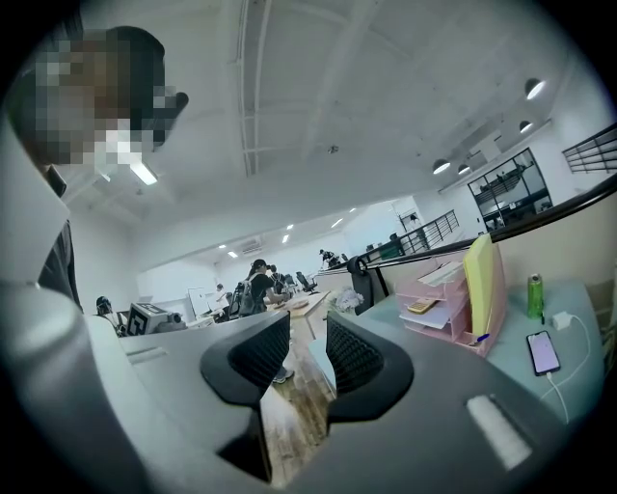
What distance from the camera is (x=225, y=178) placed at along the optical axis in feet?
8.449

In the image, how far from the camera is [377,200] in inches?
141.97

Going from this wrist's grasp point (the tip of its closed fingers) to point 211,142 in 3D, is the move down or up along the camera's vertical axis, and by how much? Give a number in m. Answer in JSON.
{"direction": "up", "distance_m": 1.615}

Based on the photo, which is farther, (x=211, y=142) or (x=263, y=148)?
(x=263, y=148)

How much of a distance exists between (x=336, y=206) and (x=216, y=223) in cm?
263.7

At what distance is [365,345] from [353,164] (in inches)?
156.08

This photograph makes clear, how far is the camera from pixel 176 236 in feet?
7.347

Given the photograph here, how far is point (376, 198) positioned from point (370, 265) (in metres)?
2.973

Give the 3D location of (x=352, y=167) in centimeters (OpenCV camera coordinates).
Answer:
(106.5, -184.5, 332.8)

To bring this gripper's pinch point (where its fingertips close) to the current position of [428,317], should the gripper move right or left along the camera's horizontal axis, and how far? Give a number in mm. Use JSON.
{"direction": "right", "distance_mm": 398}

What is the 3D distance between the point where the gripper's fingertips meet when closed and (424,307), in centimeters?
55.1

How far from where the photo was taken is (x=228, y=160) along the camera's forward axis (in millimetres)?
2243

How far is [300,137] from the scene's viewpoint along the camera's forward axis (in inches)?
97.36

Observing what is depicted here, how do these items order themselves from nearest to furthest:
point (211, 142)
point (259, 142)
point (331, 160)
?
point (211, 142), point (259, 142), point (331, 160)

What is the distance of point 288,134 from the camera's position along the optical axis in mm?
2327

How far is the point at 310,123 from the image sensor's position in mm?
2239

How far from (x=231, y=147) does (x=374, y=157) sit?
348.0cm

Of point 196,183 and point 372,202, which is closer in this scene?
point 196,183

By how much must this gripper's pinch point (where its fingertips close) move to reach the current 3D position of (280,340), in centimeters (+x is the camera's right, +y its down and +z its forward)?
(-1.3, 1.2, -2.3)

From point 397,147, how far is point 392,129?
0.734 meters

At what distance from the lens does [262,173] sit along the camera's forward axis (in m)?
2.853

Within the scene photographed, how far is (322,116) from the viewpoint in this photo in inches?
83.92

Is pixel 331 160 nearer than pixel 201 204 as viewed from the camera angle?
No

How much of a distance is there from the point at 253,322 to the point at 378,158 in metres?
4.577

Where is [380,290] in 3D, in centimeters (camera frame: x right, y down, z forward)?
(63.2, 44.8, 118.7)

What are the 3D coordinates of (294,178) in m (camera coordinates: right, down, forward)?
(-0.336, -1.359, 3.020)

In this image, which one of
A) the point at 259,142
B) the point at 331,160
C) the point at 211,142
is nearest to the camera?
the point at 211,142
